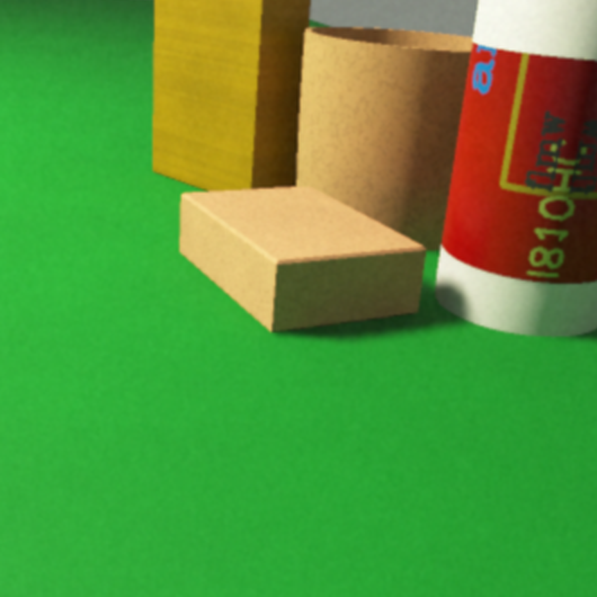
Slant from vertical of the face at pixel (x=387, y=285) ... 0°
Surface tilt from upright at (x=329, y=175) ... 2°
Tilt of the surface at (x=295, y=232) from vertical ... 90°
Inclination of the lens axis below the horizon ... 21°
